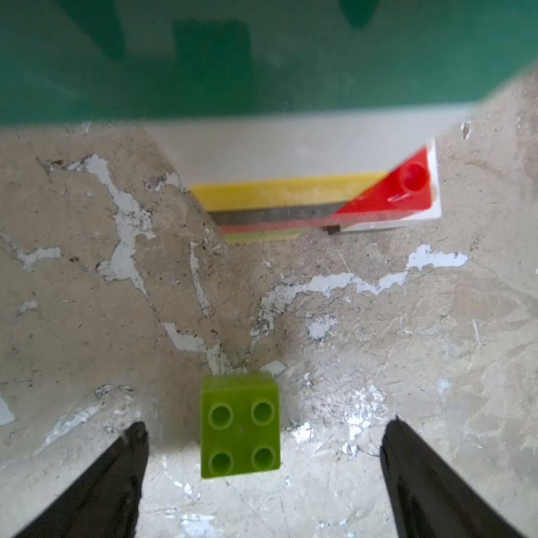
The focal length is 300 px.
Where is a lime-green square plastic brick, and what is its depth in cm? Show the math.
Pixel: (240, 432)
Endpoints: (201, 426), (278, 424)
Size in pixels = √((278 − 201)² + (426 − 424)²) = 77 px
Physical size ≈ 3.0 cm
Distance = focal length × physical size / size in pixels = 300 × 3.0 / 77 = 11.7 cm
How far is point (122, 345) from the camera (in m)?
0.13
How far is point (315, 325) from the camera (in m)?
0.15
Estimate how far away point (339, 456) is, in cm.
14.7
